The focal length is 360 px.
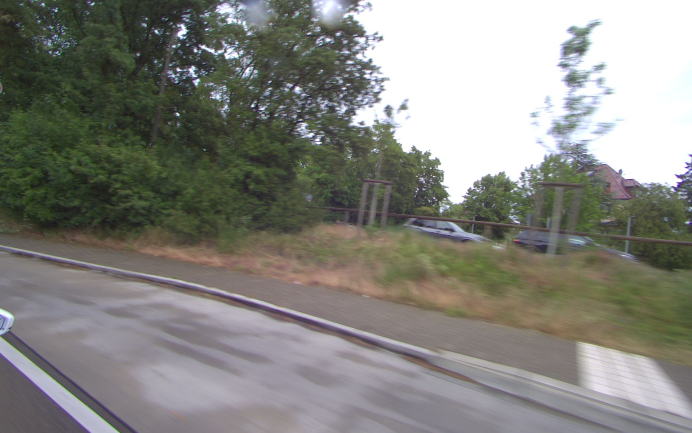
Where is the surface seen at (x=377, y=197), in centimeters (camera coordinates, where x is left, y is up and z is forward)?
(-97, 89, 1151)

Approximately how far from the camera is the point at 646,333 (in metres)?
6.34

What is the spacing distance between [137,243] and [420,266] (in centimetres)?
793

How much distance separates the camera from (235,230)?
11465mm

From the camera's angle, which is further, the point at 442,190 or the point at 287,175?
the point at 442,190

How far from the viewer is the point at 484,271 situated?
8.86 metres

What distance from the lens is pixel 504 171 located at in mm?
57776

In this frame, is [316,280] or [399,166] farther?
[399,166]

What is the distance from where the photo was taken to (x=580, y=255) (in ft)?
29.6

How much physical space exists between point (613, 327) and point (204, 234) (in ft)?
34.2

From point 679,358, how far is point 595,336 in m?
1.11

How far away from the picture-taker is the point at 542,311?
278 inches

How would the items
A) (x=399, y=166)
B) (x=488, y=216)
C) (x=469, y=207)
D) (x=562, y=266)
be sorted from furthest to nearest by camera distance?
(x=469, y=207)
(x=488, y=216)
(x=399, y=166)
(x=562, y=266)

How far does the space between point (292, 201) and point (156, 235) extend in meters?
4.32

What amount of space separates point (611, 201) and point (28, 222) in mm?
52228

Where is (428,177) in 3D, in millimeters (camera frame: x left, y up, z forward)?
(-10182, 5923, 44887)

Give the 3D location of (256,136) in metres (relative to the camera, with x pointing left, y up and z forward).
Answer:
(3.25, 3.08, 12.74)

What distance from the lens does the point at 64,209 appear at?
11.4 meters

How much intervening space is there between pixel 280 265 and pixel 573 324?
21.9 ft

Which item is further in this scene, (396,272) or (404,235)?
(404,235)

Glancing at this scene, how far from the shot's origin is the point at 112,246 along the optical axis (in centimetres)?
987

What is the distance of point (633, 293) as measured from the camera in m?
7.47

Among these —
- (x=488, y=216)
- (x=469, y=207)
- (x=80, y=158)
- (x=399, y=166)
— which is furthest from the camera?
(x=469, y=207)
